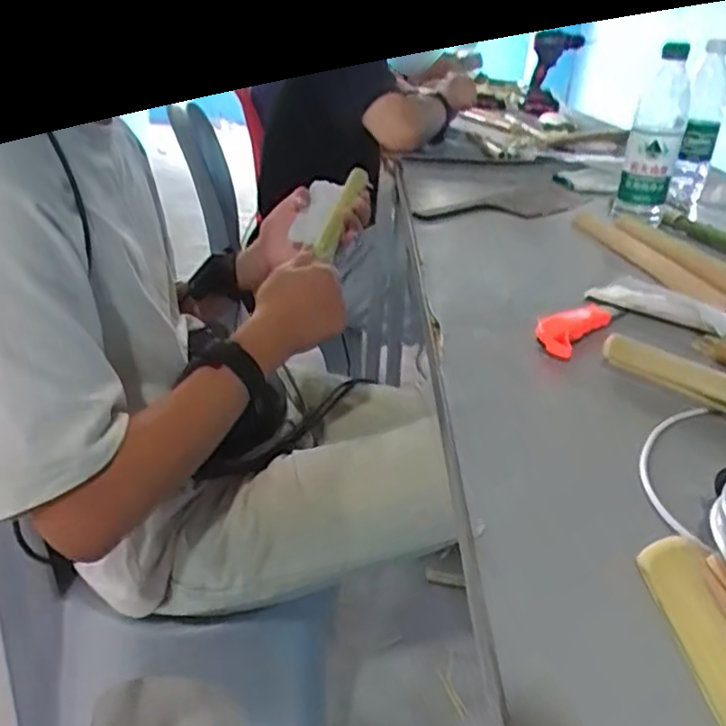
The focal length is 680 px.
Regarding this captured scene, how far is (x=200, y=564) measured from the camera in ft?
2.262

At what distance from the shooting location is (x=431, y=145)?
48.94 inches

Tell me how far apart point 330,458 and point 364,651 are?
0.659 metres

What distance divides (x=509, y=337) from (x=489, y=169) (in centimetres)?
48.4

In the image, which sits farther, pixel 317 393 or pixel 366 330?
pixel 366 330

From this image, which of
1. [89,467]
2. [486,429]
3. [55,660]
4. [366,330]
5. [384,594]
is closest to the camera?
[486,429]

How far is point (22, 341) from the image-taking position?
0.533m

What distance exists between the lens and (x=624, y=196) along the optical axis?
0.850 m

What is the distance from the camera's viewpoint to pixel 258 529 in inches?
27.27

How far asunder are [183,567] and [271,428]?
17.4 centimetres

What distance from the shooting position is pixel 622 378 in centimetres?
49.7

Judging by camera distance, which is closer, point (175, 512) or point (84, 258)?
point (84, 258)

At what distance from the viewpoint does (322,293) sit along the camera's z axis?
0.663 metres

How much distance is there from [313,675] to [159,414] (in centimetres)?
42.5

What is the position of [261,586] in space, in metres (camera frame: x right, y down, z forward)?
(-0.101, 0.223, 0.680)

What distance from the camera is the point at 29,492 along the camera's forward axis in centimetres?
52.7

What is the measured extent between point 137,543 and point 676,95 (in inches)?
30.87

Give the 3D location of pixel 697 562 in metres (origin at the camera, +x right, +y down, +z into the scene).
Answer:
(0.156, 0.093, 0.319)

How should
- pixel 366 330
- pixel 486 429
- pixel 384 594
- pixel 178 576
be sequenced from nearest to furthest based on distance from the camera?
1. pixel 486 429
2. pixel 178 576
3. pixel 384 594
4. pixel 366 330

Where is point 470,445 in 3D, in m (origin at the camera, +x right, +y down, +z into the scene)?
(0.065, 0.050, 0.415)

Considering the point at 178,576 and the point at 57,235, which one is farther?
the point at 178,576

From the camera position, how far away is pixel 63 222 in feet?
1.878

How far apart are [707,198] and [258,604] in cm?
83.0
